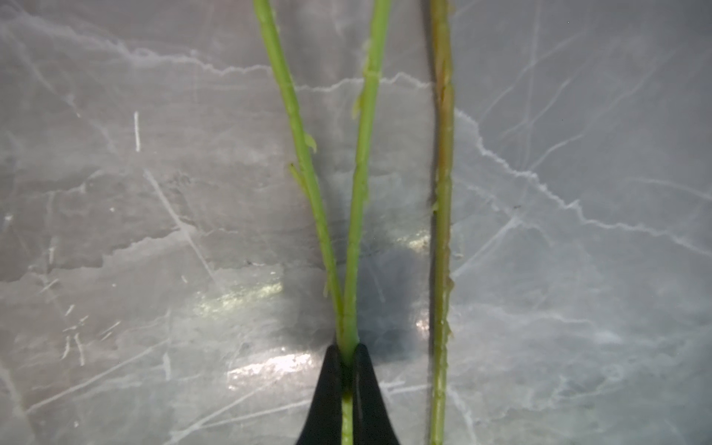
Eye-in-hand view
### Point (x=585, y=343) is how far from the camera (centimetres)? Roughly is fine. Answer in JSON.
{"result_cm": 10}

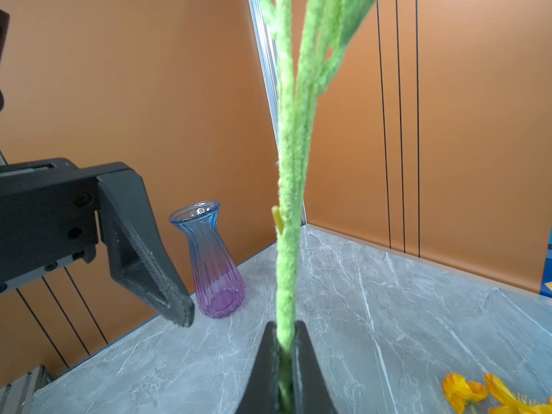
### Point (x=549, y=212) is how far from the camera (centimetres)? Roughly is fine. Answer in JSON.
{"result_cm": 36}

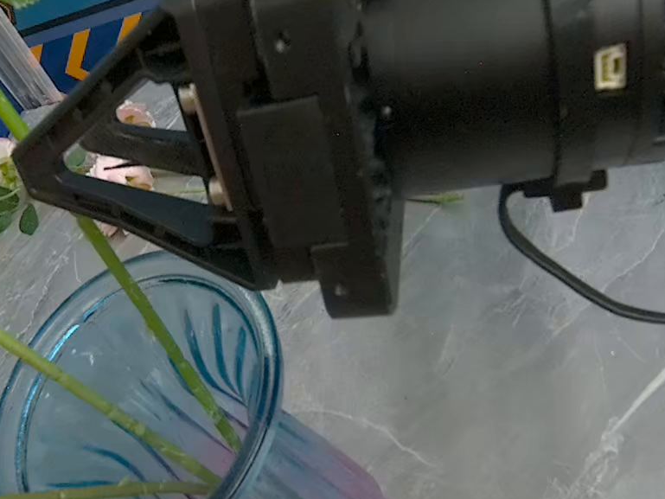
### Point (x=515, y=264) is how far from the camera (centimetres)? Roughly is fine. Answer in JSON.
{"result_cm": 43}

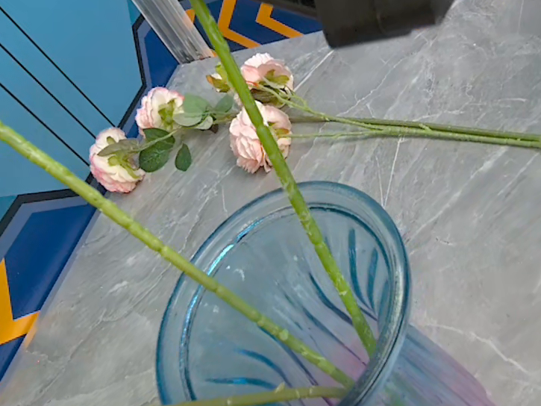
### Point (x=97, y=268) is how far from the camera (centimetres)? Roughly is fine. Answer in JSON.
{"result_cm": 63}

